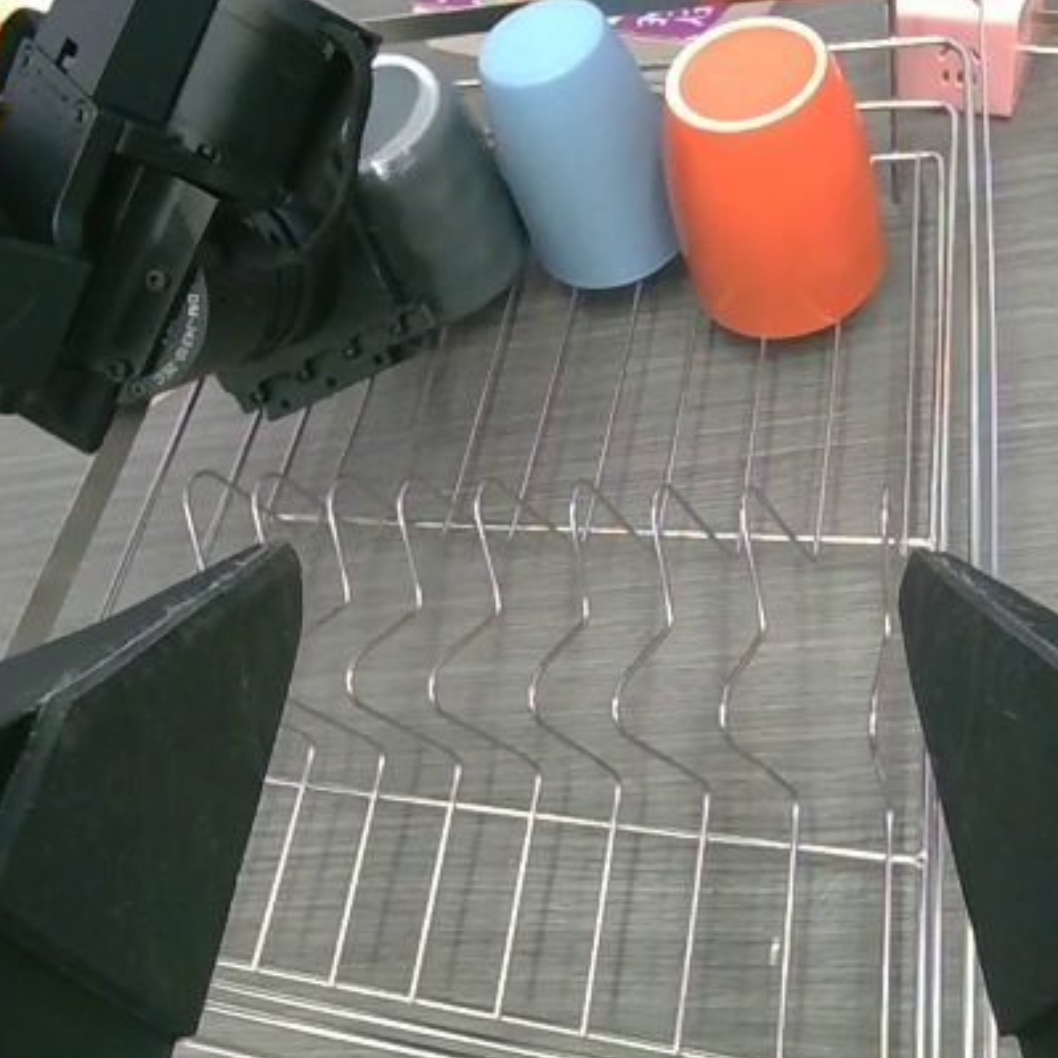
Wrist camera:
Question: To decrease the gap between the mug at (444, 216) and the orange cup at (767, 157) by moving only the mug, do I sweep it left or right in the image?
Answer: right

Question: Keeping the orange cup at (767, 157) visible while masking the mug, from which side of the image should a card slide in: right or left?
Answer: left

